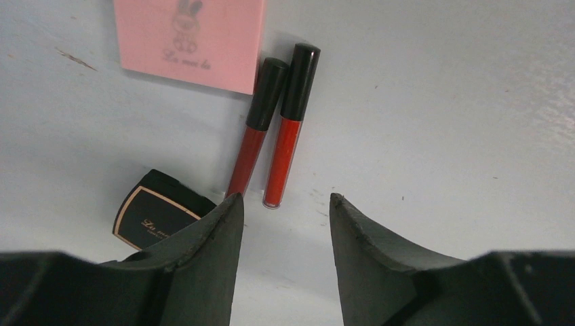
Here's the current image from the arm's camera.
(1) Relative to the gripper, is the slim red lip tube near (306, 52) on the left? Return a boolean.
Solution: False
(2) How far forward until the jaws are level with the slim red lip tube near (306, 52)? (in mm) Leave out the unit.
Solution: 53
